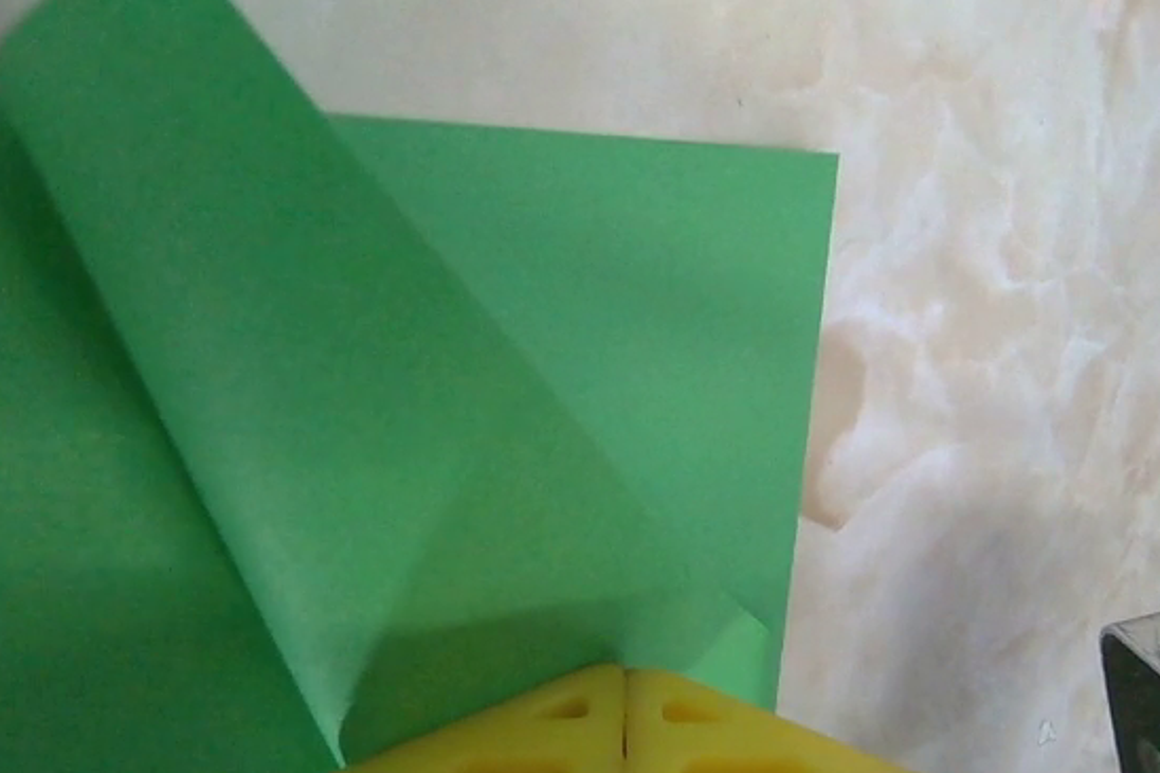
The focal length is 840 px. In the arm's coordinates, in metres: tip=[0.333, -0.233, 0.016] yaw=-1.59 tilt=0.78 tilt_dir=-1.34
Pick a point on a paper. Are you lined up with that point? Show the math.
Paper: at (443, 414)
Spot straight below the gripper: (617, 704)
Error right in the image ~ -0.021 m
Error up in the image ~ 0.039 m
Image right, in the arm's axes = (cos(yaw), sin(yaw)) = (cos(-1.59), sin(-1.59)) = (-0.019, -1.000)
Image up, in the arm's axes = (-sin(yaw), cos(yaw)) = (1.000, -0.019)
Move = error right * image right + error up * image up = -0.021 * (-0.019, -1.000) + 0.039 * (1.000, -0.019) = (0.039, 0.020) m
New position = tip + move = (0.333, -0.233) + (0.039, 0.020) = (0.372, -0.213) m
Distance to move = sqrt(0.039**2 + 0.020**2) = 0.044 m
Lined up (within 0.02 m)? 0.044 >= 0.02, so no
